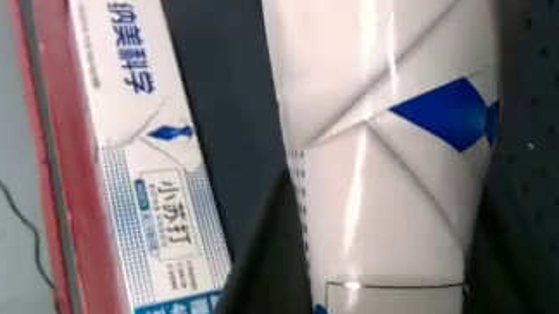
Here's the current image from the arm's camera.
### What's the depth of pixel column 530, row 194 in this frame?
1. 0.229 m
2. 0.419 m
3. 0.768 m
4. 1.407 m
2. 0.419 m

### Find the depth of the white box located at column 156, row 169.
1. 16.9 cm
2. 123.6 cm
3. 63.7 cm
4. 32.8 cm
4. 32.8 cm

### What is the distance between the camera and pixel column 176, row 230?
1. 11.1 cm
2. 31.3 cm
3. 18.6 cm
2. 31.3 cm

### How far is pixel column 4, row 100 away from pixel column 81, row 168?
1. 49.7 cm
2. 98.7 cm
2. 98.7 cm

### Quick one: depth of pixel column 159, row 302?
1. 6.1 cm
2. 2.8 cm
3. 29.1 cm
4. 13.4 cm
3. 29.1 cm

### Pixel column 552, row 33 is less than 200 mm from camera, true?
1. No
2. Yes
1. No

